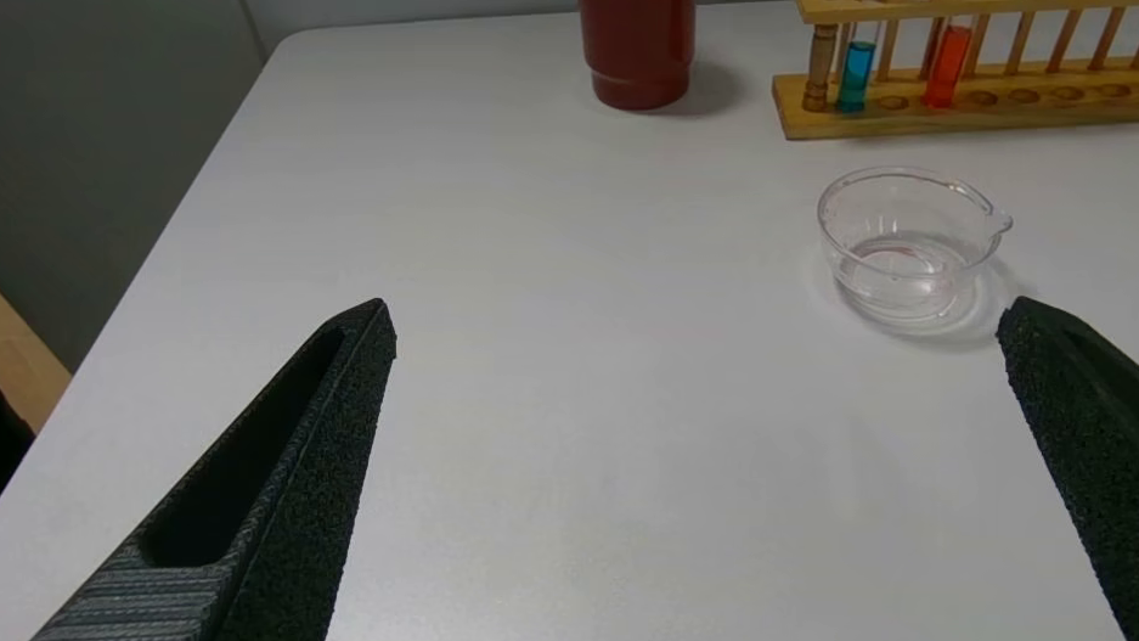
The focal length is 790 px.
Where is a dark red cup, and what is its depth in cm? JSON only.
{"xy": [640, 13], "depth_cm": 48.7}
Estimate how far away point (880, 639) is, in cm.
28.1
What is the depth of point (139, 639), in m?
0.067
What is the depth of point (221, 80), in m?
0.716
